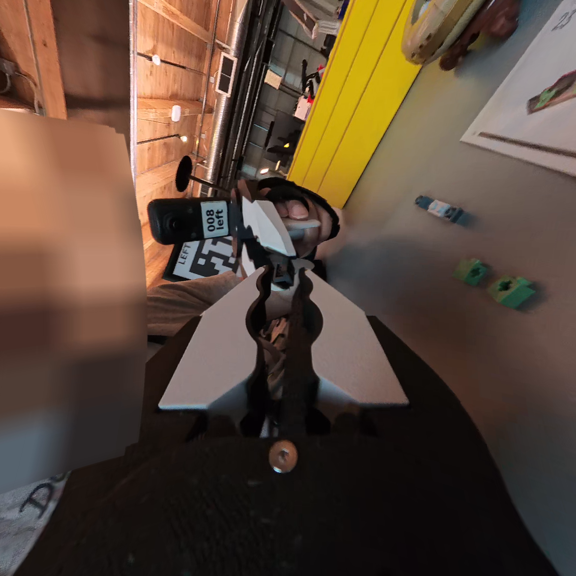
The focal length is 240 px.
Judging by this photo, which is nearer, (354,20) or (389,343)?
(389,343)

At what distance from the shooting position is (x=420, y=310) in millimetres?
149

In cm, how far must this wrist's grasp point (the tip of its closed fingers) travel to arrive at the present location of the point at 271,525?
12.4

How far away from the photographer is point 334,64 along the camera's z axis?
0.275 meters

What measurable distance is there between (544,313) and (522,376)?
0.080 feet

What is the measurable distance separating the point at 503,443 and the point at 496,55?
9.28 inches

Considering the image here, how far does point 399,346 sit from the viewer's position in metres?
0.081

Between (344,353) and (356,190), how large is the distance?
339mm

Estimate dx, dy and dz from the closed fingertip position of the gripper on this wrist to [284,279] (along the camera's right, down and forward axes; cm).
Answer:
(-0.1, 0.8, 0.4)

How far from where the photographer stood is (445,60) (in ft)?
0.662

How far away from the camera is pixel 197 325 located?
90mm

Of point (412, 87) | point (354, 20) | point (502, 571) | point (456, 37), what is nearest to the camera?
point (502, 571)

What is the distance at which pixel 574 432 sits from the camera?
0.072m

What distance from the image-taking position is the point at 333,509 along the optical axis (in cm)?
4.3

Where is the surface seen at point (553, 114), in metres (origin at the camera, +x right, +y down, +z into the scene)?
(0.121, -0.079, 0.110)

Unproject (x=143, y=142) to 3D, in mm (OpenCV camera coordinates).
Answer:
(-2596, -2628, 4352)

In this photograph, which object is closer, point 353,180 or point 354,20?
point 354,20

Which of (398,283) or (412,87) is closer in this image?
(398,283)

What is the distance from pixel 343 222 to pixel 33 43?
3.293 metres

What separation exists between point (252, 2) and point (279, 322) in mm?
7176

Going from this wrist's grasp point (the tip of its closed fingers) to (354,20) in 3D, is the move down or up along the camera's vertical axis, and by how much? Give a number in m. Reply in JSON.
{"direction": "up", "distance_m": 0.266}

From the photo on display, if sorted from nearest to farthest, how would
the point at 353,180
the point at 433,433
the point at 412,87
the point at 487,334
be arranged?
the point at 433,433 → the point at 487,334 → the point at 412,87 → the point at 353,180

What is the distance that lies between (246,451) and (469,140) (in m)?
0.212

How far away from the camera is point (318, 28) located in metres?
1.484

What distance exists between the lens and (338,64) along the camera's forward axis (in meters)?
0.275

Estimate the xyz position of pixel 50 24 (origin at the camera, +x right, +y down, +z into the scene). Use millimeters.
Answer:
(-1926, -2140, 1963)

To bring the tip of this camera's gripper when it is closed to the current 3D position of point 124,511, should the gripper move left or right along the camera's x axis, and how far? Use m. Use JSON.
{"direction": "left", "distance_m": 0.027}
